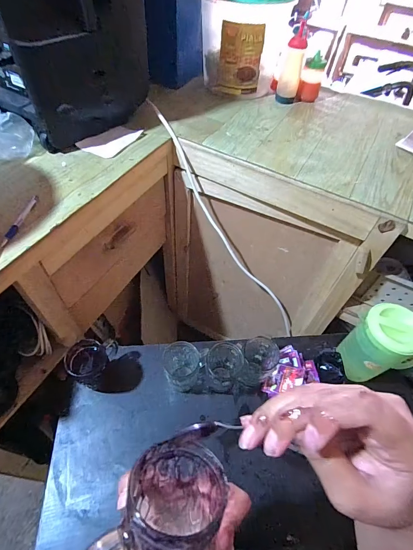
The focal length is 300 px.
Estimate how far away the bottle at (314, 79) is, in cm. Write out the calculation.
Opposite edges: (318, 50), (305, 102)
Real size across the view ≈ 15.9 cm
Size in the image = √((318 - 305)² + (102 - 50)²) = 54 px
Distance = focal length · real size / size in the image = 300 · 15.9 / 54 = 88.3 cm
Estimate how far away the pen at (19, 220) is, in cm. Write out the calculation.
Opposite edges: (38, 197), (0, 248)
Real size across the view ≈ 11.8 cm
Size in the image = √((38 - 0)² + (248 - 197)²) = 64 px
Distance = focal length · real size / size in the image = 300 · 11.8 / 64 = 55.3 cm
